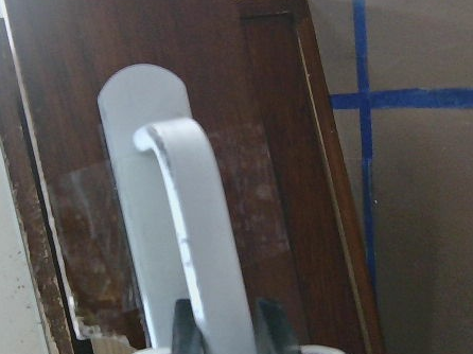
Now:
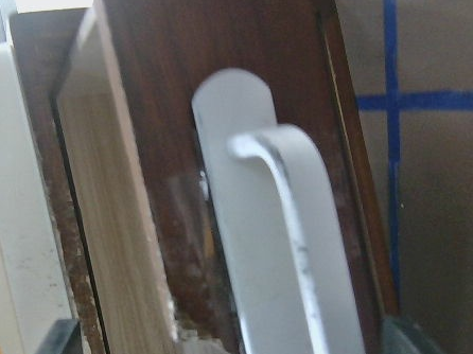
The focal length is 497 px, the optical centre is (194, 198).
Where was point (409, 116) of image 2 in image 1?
[380, 114]
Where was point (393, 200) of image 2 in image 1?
[367, 199]
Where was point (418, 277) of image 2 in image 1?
[393, 276]
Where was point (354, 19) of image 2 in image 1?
[326, 18]
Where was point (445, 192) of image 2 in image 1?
[416, 190]
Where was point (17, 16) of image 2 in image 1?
out of view
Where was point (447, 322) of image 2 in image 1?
[421, 321]
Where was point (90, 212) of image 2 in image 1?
hidden
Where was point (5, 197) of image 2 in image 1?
out of view
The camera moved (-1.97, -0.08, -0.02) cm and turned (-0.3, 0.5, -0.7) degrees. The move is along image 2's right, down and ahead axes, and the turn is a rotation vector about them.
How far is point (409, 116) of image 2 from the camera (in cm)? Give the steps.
In image 1: (380, 114)
Lens distortion: small
Corrected for the turn = (380, 114) rotated by (0.3, -0.5, 0.7) degrees = (376, 114)
Parallax in x = 376 - 409 = -33 px
Pixels from centre = 376 - 194 = 182 px
Depth = (focal length * move right - pixels from centre * move ahead) / parallax = (497 * (-1.97) - 182 * (-0.02)) / (-33) = (-979.09 - (-3.64)) / (-33) = -975.45 / (-33) = 29.6 cm
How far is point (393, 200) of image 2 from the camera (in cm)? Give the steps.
In image 1: (367, 199)
Lens distortion: small
Corrected for the turn = (367, 199) rotated by (0.3, -0.5, 0.7) degrees = (362, 198)
Parallax in x = 362 - 393 = -31 px
Pixels from centre = 362 - 194 = 168 px
Depth = (focal length * move right - pixels from centre * move ahead) / parallax = (497 * (-1.97) - 168 * (-0.02)) / (-31) = (-979.09 - (-3.36)) / (-31) = -975.73 / (-31) = 31.5 cm
